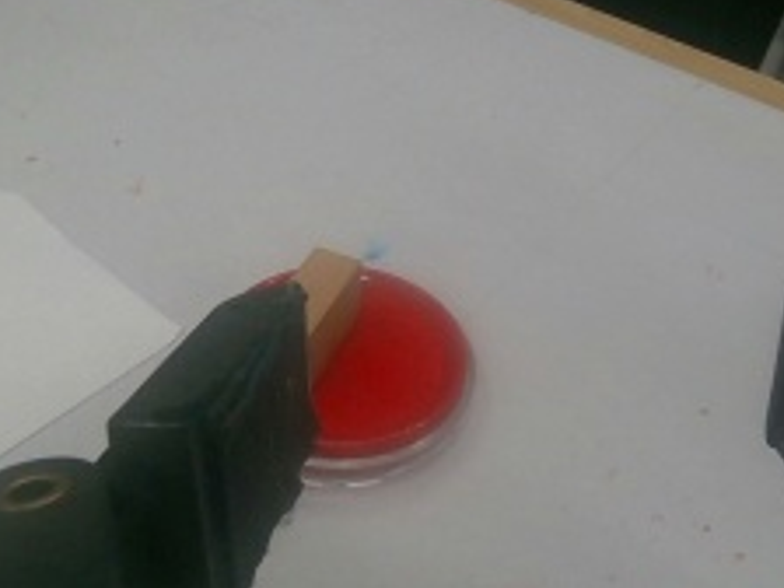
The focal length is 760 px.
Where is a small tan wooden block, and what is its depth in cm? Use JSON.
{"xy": [327, 274], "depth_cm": 21.4}
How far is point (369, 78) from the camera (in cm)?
38.6
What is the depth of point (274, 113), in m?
0.346
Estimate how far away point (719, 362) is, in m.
0.275
